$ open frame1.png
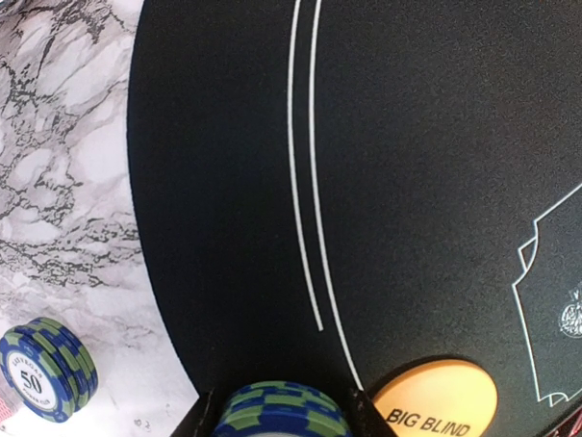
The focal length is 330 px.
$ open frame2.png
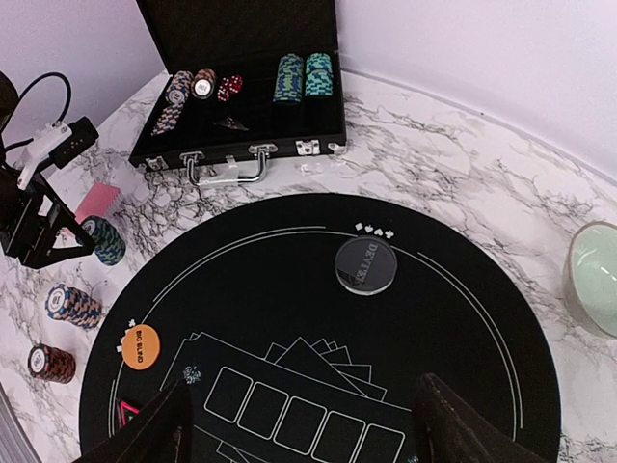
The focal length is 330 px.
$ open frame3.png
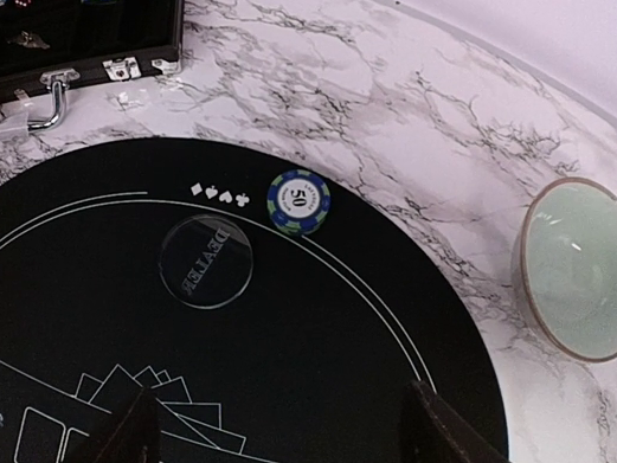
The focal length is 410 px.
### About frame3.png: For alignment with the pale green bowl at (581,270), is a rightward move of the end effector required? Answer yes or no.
Yes.

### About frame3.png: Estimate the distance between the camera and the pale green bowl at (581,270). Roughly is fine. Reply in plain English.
0.23 metres, roughly.

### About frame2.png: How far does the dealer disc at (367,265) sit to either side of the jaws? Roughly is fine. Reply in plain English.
Maybe 0.06 metres to the right.

